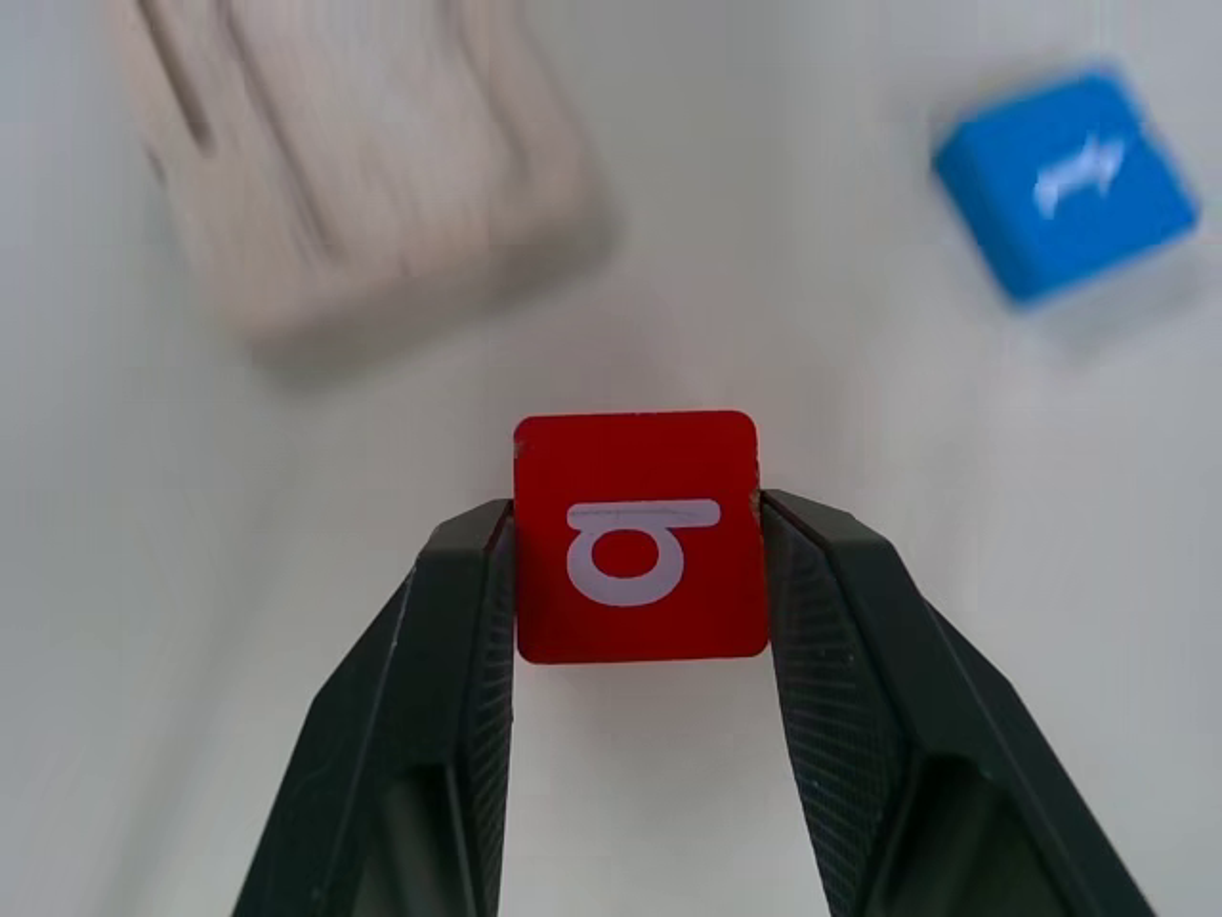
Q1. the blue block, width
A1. Approximately 32 millimetres

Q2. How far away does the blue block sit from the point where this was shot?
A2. Approximately 123 millimetres

